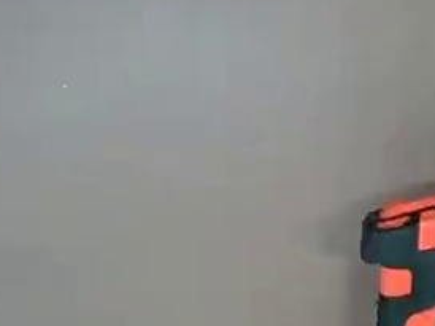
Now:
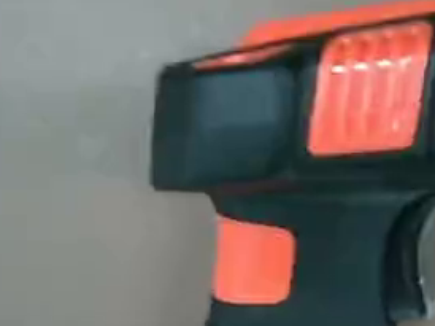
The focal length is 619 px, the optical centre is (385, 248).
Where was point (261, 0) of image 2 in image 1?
[377, 181]
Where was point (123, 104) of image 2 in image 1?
[327, 224]
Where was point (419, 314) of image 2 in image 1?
out of view
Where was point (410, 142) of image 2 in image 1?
out of view
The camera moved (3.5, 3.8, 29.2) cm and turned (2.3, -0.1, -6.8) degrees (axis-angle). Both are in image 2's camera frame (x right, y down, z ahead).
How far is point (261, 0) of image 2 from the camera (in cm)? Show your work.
Same point in image 1: (377, 181)
Lens distortion: small
Corrected for the turn = (377, 181) rotated by (-2.3, 0.1, 6.8) degrees = (385, 206)
Shift in y = 206 - 0 = 206 px
Pixels from centre = 206 - 248 = -42 px
Depth = (focal length · move down - pixels from centre · move ahead) / shift = (619 · 3.8 - (-42) · 29.2) / 206 = (2352.2 - (-1226.4)) / 206 = 3578.6 / 206 = 17.4 cm
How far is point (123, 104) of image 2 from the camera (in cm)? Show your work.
Same point in image 1: (327, 224)
Lens distortion: small
Corrected for the turn = (327, 224) rotated by (-2.3, 0.1, 6.8) degrees = (330, 242)
Shift in x = 330 - 123 = 207 px
Pixels from centre = 330 - 385 = -55 px
Depth = (focal length · move right - pixels from centre · move ahead) / shift = (619 · 3.5 - (-55) · 29.2) / 207 = (2166.5 - (-1606)) / 207 = 3772.5 / 207 = 18.2 cm
